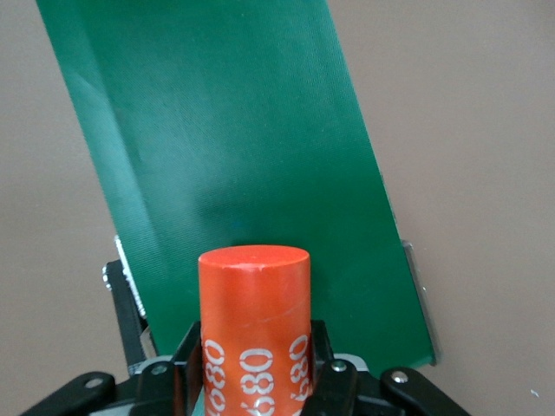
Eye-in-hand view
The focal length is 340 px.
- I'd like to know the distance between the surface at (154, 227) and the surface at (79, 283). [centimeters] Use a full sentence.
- The direct distance between the surface at (154, 227) and the surface at (79, 283) works out to 11.0 centimeters.
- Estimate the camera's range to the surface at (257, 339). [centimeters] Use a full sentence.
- Measured from the camera, the surface at (257, 339) is 11.8 centimeters away.
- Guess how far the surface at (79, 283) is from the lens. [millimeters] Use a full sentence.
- Measured from the camera, the surface at (79, 283) is 243 millimeters away.
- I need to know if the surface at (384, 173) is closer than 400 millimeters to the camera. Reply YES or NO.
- YES
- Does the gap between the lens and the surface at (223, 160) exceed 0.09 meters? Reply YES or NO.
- YES
